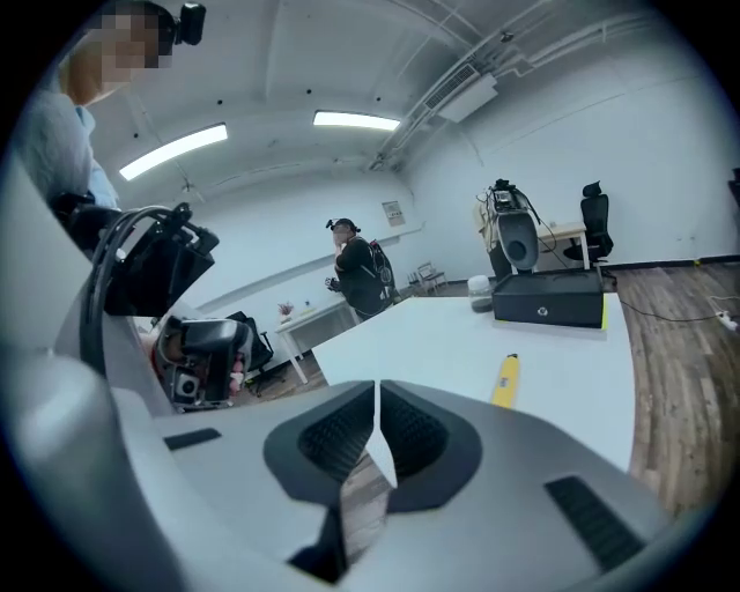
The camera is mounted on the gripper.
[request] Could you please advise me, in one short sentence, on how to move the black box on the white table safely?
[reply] Please clear the space around it first, then hold it firmly by both sides and keep it level.
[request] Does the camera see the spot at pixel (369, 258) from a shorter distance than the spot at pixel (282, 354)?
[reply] yes
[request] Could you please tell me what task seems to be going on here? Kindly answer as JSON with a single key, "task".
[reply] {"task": "using a gripper to work with objects on a white table, possibly to pick up the slim yellow tool"}
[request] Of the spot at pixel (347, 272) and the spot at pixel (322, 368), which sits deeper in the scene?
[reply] spot at pixel (347, 272)
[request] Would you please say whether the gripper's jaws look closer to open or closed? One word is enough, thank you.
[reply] Closed
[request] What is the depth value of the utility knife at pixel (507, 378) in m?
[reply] 0.22
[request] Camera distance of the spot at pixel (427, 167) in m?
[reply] 2.98
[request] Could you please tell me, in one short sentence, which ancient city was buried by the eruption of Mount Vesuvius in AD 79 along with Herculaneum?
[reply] The city was Pompeii.
